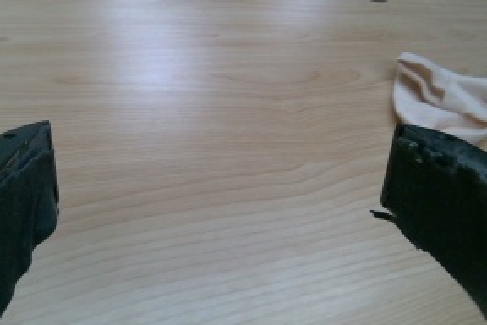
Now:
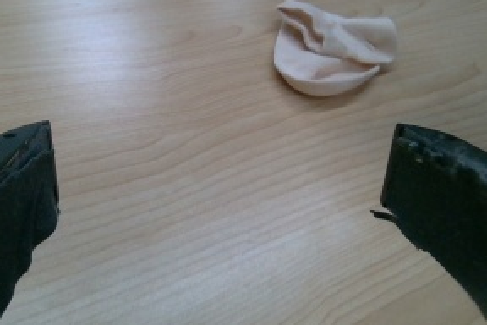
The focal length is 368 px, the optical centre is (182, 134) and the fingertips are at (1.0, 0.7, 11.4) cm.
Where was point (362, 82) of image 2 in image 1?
[481, 138]
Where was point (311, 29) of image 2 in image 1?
[430, 83]
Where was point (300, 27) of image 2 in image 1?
[418, 80]
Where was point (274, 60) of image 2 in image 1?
[395, 107]
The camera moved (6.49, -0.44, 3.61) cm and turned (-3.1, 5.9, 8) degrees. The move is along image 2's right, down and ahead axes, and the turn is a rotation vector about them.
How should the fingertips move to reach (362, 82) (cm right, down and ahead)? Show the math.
Same point in image 1: (481, 138)
Lens distortion: small
Corrected for the turn = (481, 138) rotated by (3.1, -5.9, -8) degrees = (420, 82)
Disparity in x = 420 − 362 = 58 px
Pixels from centre = 420 − 182 = 238 px
Depth = (focal length × move right − pixels from centre × move ahead) ÷ disparity = (368 × 6.49 − 238 × 3.61) ÷ 58 = (2388.32 − 859.18) ÷ 58 = 1529.14 ÷ 58 = 26.4 cm
Right of the camera = (x − centre x) × depth ÷ focal length = (362 − 182) × 26.4 ÷ 368 = 12.9 cm
Down from the camera = (y − centre y) × depth ÷ focal length = (82 − 134) × 26.4 ÷ 368 = -3.7 cm
Offset = (right, down, depth) − fingertips = (12.9, -3.7, 26.4) − (1.0, 0.7, 11.4) = (11.9, -4.4, 15.0) cm
Between the fingers? no
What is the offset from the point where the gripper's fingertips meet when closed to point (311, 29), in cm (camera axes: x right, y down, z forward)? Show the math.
Same point in image 1: (430, 83)
Lens distortion: small
Corrected for the turn = (430, 83) rotated by (3.1, -5.9, -8) degrees = (371, 36)
Disparity in x = 371 − 311 = 60 px
Pixels from centre = 371 − 182 = 189 px
Depth = (focal length × move right − pixels from centre × move ahead) ÷ disparity = (368 × 6.49 − 189 × 3.61) ÷ 60 = (2388.32 − 682.29) ÷ 60 = 1706.03 ÷ 60 = 28.4 cm
Right of the camera = (x − centre x) × depth ÷ focal length = (311 − 182) × 28.4 ÷ 368 = 10.0 cm
Down from the camera = (y − centre y) × depth ÷ focal length = (29 − 134) × 28.4 ÷ 368 = -8.1 cm
Offset = (right, down, depth) − fingertips = (10.0, -8.1, 28.4) − (1.0, 0.7, 11.4) = (9.0, -8.8, 17.0) cm
Between the fingers? no
